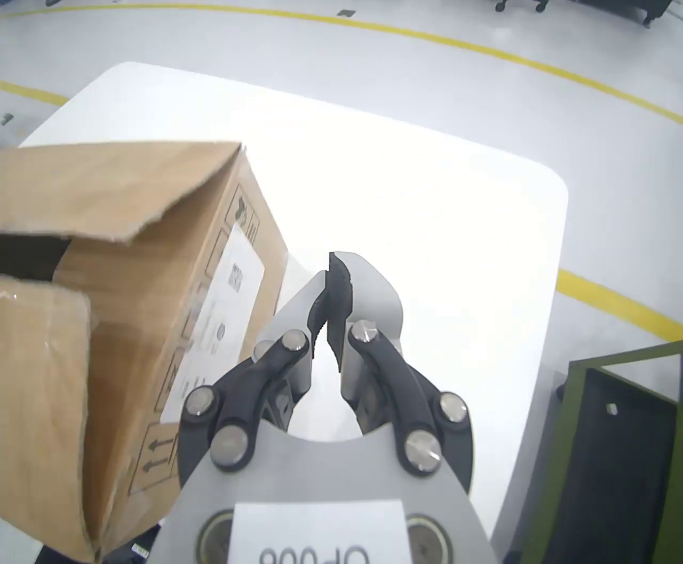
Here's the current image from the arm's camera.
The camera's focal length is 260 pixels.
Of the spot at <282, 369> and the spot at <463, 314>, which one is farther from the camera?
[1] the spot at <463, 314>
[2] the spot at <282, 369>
1
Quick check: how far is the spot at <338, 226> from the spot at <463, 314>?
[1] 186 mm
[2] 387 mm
1
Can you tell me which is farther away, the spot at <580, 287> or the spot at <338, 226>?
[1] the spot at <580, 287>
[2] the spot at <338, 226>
1
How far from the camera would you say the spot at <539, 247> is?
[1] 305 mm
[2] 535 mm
1
